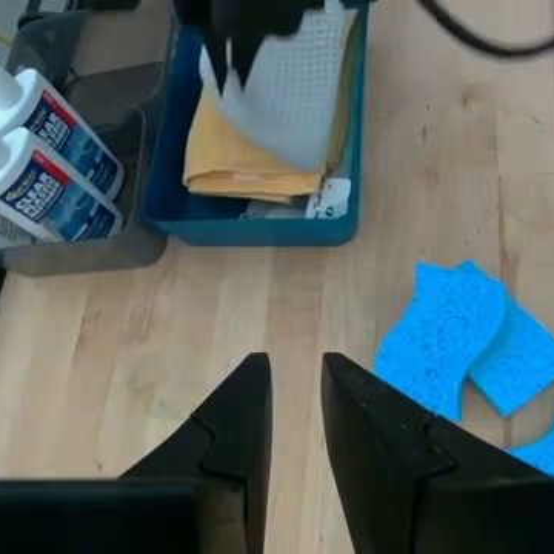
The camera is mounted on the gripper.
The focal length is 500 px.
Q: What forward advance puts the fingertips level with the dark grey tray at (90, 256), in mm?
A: 346
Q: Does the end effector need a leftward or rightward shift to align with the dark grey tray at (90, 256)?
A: left
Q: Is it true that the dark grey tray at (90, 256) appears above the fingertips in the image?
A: yes
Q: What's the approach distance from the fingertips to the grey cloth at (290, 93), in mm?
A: 306
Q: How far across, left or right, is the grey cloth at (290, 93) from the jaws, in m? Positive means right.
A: 0.023
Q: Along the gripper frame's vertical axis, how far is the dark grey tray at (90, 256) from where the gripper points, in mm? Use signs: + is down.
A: 80
